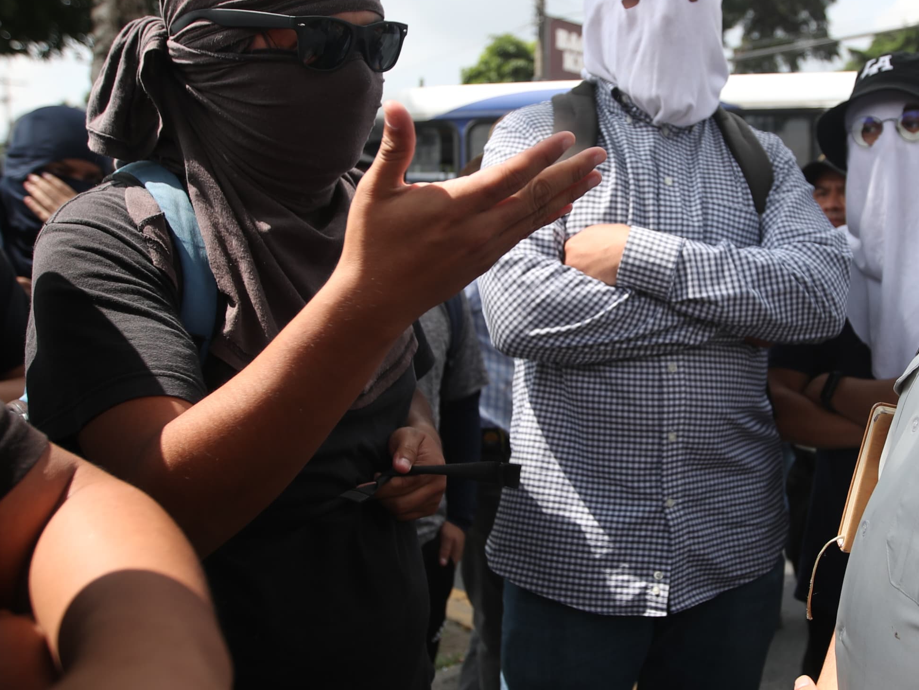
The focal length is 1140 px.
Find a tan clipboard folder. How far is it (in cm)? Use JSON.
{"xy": [854, 500], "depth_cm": 92.9}
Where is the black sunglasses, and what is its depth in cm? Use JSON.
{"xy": [312, 36], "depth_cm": 88.6}
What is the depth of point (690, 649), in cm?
115.6
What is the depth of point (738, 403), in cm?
118.5
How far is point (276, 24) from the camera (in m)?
0.88
